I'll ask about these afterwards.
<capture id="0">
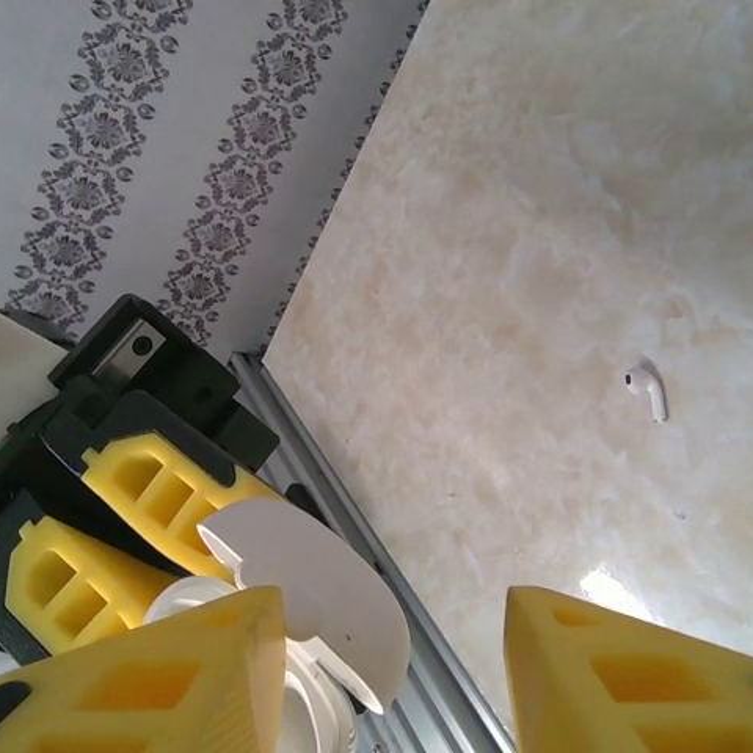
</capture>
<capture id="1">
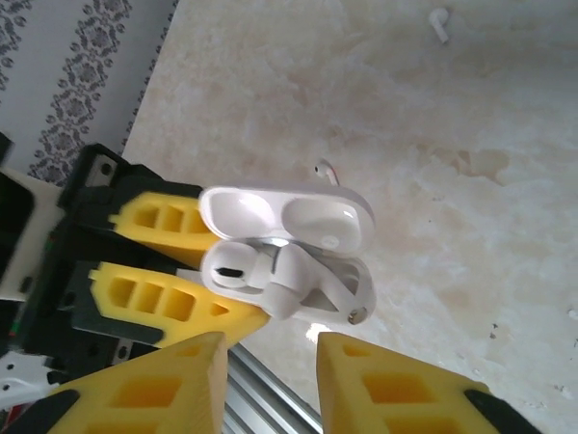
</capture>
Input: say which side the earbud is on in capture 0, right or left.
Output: right
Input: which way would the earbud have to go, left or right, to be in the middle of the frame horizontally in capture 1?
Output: left
